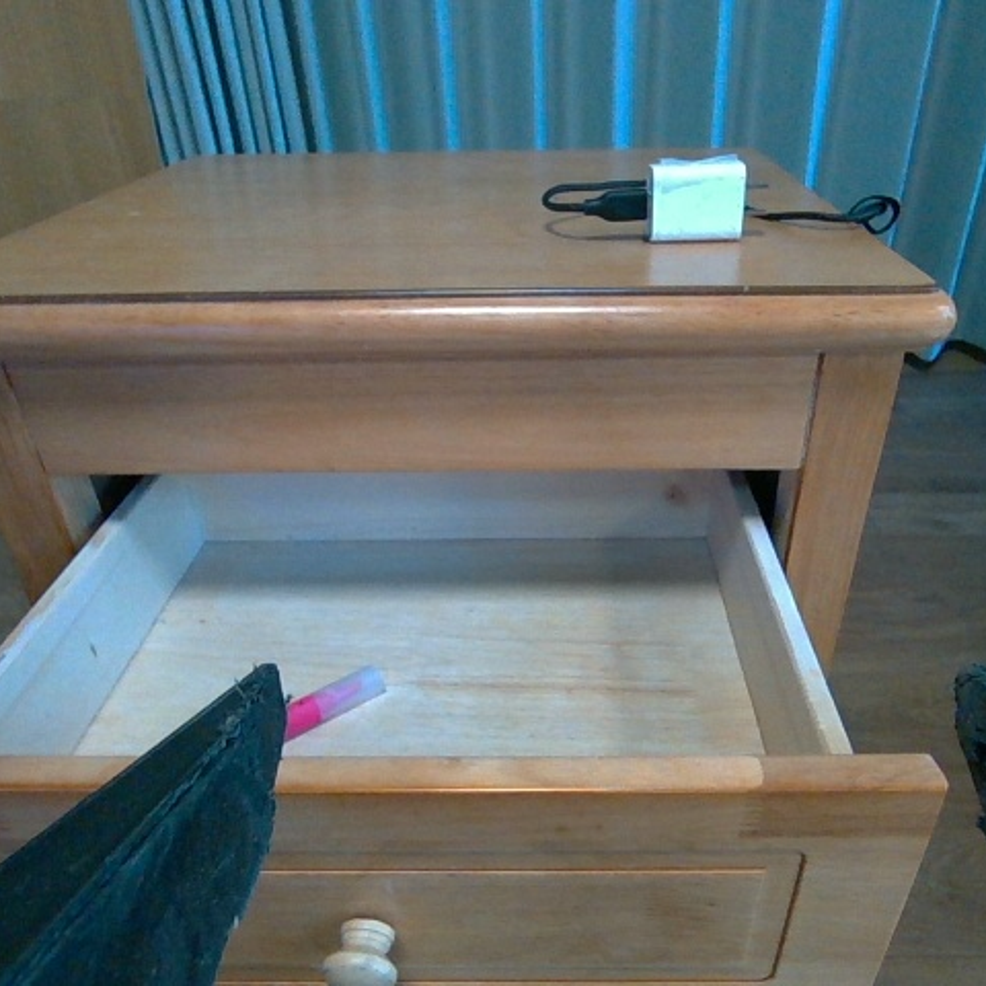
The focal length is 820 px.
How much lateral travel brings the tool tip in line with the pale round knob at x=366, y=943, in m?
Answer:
Left: 0.07m
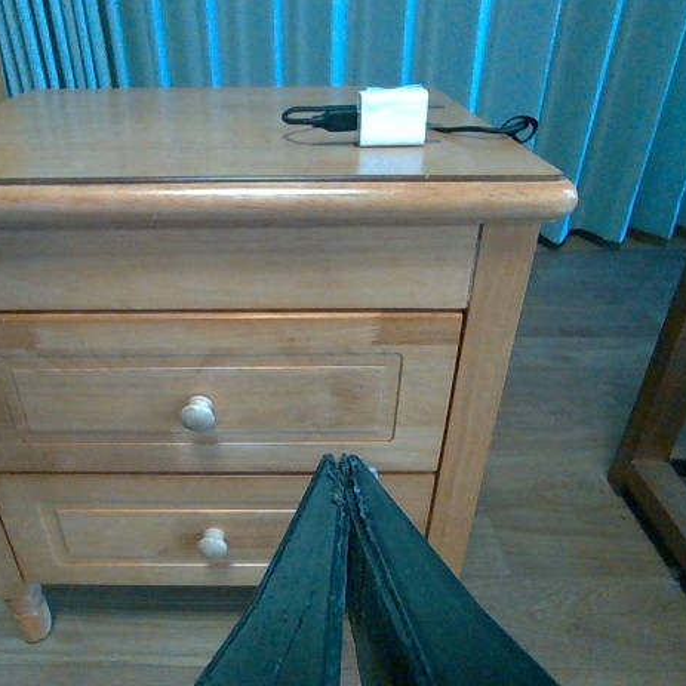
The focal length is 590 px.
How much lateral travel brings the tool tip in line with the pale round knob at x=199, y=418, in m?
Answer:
Left: 0.06m
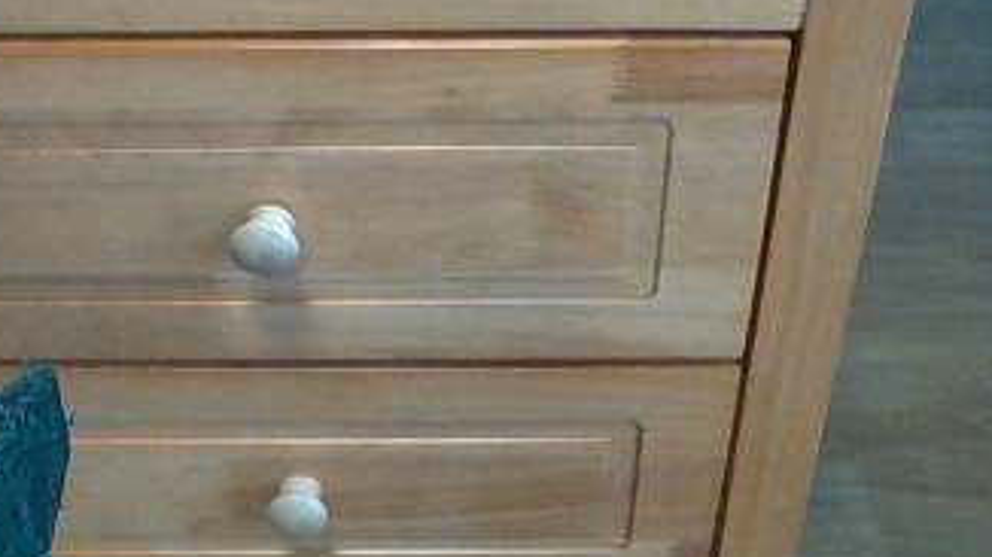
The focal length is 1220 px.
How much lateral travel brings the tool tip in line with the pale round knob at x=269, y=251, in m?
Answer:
Left: 0.07m
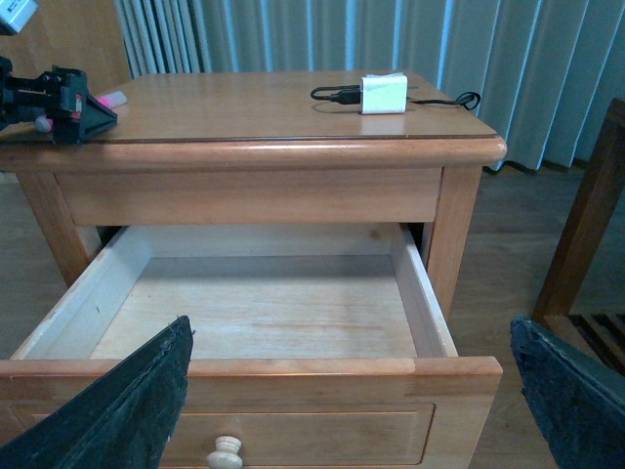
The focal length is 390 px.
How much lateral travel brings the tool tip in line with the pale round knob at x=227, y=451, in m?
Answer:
Left: 0.07m
